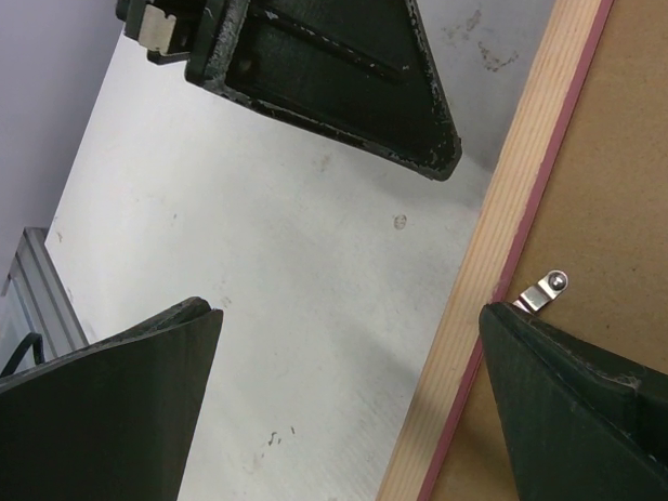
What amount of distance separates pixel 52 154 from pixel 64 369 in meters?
0.485

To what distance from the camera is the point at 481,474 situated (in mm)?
161

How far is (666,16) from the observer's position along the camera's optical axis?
14.0cm

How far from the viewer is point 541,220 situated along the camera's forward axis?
158mm

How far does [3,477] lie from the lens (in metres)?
0.063

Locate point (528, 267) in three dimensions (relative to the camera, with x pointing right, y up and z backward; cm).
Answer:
(6.7, -0.6, -15.9)

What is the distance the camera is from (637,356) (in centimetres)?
13.4

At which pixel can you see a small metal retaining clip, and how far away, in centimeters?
(542, 290), 15.3 centimeters

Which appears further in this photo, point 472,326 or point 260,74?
point 472,326

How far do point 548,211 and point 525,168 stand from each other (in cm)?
1.7

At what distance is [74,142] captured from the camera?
49.9cm

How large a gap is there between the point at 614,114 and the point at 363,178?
10.9 centimetres

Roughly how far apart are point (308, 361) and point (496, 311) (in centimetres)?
12.1

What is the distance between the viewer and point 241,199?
0.284m

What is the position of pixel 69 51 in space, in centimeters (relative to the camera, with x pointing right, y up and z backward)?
(-24.9, 18.9, -45.3)

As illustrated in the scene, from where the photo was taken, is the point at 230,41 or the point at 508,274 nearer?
the point at 230,41

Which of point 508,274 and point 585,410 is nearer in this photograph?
point 585,410

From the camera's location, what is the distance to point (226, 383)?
0.274 meters
